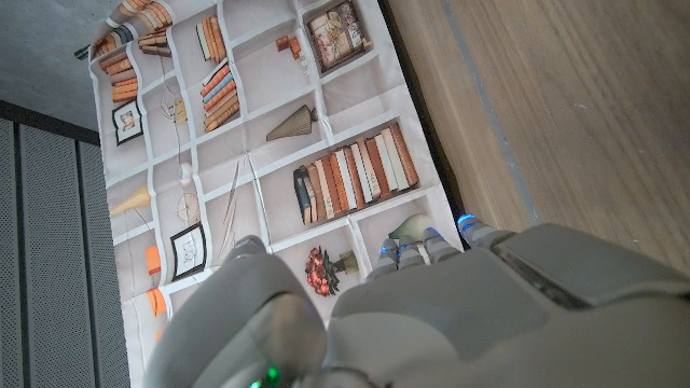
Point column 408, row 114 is 4.2 cm above the work surface.
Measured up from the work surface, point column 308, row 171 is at 27.5 cm.
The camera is 13.1 cm above the work surface.
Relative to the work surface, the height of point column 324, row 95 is 19.7 cm.
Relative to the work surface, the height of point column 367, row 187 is 16.0 cm.
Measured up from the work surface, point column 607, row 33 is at 0.0 cm.
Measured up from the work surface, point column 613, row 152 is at 0.0 cm.
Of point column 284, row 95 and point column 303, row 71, point column 303, row 71 is lower.
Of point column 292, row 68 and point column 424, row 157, point column 292, row 68 is higher.
